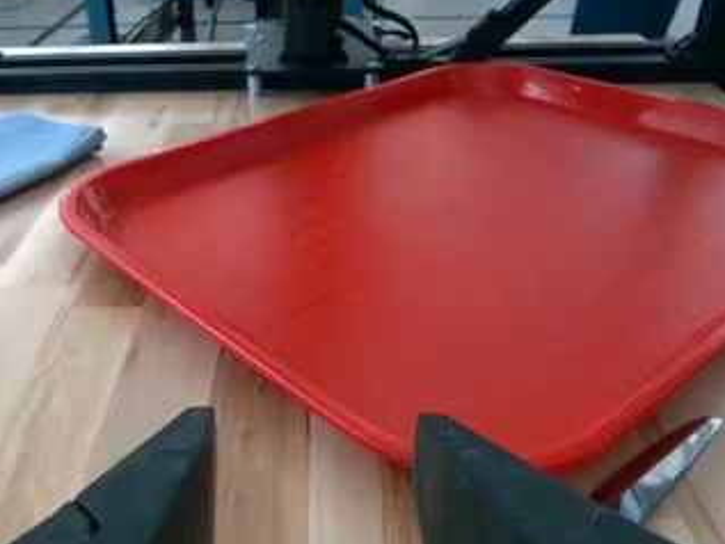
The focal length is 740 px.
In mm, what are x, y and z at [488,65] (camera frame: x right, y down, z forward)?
(111, -188, 710)

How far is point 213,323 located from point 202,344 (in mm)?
30

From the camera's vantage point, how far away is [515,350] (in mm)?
367

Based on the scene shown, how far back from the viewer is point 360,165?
0.561 meters

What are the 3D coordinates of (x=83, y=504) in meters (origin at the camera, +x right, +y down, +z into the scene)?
(-0.028, 0.023, 0.070)

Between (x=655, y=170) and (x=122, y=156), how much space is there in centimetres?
39.8

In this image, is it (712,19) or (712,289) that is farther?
(712,19)

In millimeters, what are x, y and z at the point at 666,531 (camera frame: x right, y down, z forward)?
(109, 94, 279)

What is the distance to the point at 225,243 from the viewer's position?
1.487 feet

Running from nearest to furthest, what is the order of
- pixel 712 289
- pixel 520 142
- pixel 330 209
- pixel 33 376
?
pixel 33 376 → pixel 712 289 → pixel 330 209 → pixel 520 142

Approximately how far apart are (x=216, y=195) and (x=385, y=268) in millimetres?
150

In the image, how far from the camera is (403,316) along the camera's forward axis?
0.390 meters

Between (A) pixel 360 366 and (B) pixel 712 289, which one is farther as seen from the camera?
(B) pixel 712 289

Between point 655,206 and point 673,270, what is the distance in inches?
3.25

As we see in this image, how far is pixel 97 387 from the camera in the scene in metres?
0.332

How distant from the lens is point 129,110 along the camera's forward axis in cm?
67.5

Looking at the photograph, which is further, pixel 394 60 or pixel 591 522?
pixel 394 60

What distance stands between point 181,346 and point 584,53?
581mm

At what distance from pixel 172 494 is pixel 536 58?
758 millimetres

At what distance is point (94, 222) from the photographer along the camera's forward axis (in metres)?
0.461

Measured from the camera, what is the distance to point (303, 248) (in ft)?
1.477

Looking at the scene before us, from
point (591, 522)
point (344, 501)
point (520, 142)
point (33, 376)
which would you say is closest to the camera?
point (591, 522)

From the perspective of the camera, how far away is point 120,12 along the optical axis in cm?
197.9
